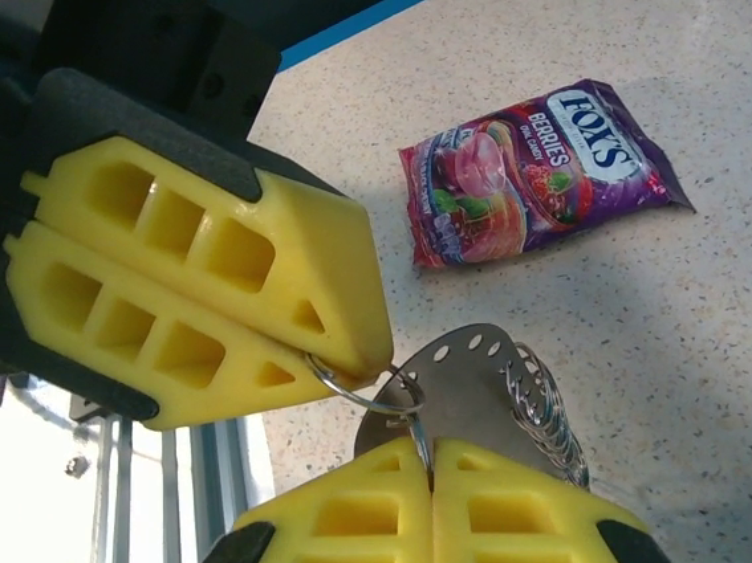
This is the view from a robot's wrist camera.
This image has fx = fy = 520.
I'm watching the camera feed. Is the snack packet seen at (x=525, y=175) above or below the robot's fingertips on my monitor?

above

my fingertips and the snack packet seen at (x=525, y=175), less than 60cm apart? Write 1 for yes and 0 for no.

1

